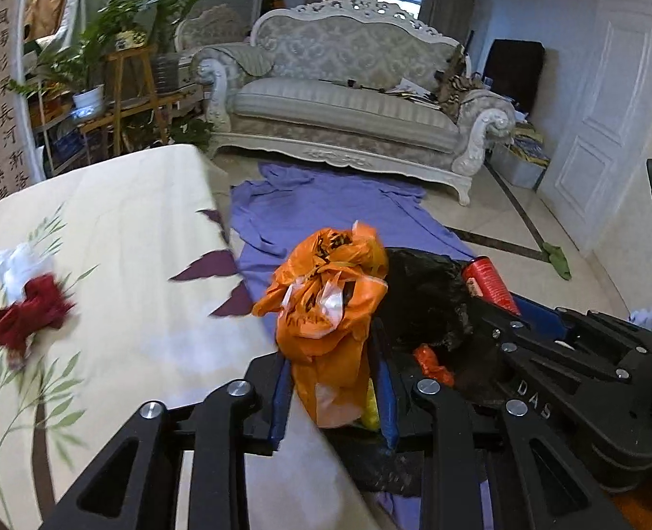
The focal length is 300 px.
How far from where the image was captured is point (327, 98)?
1.359 m

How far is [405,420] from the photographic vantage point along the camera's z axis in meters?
0.068

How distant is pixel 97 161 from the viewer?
3.876 ft

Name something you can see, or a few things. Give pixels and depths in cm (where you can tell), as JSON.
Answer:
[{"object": "crumpled orange plastic bag", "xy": [328, 301], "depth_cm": 9.7}, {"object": "red crumpled wad", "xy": [29, 313]}, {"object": "table", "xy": [128, 234], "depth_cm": 20.4}, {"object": "white crumpled tissue", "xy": [17, 265]}]

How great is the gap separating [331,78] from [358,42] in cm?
34.9

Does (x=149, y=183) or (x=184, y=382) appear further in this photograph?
(x=149, y=183)

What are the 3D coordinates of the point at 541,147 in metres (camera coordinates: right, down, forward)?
(1.968, -1.072, 2.016)

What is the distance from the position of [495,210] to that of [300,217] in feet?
4.216

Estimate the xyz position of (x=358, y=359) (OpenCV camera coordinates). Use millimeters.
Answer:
(11, 33, 100)

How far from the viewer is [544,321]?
13.7cm

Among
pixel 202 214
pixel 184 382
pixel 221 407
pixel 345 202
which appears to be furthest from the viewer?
pixel 345 202

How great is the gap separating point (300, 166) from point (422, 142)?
0.696 metres

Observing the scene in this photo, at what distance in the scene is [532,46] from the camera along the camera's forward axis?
184.5 cm

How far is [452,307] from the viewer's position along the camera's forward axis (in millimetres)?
347

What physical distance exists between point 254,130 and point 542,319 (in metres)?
1.671

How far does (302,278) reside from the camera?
0.348ft

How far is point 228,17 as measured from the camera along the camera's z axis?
2.586m

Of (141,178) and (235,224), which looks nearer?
(141,178)
